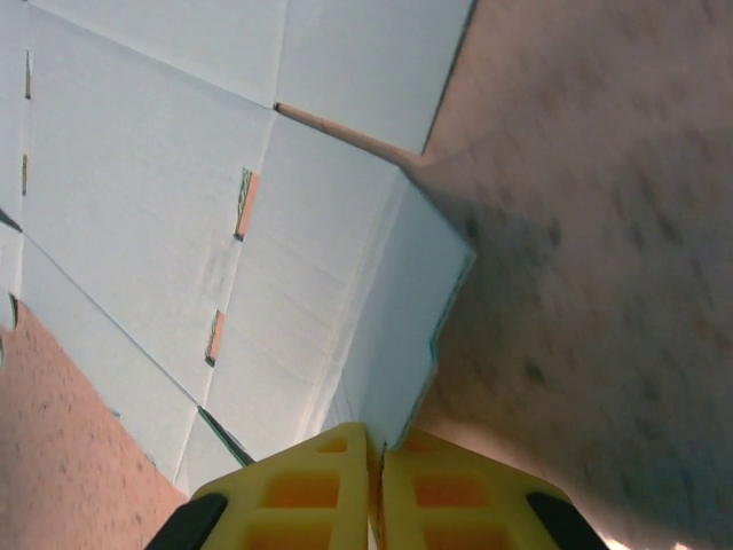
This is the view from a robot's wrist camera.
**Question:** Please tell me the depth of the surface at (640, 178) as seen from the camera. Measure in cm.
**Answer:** 7.4 centimetres.

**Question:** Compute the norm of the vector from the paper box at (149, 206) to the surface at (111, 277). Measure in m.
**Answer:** 0.041 metres.

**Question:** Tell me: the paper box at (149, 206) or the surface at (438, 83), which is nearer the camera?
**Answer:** The surface at (438, 83).

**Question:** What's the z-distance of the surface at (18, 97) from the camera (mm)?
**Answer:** 198 millimetres.

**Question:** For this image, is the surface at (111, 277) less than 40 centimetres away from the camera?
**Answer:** Yes.

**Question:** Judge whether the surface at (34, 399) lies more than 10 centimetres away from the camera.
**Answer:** Yes.

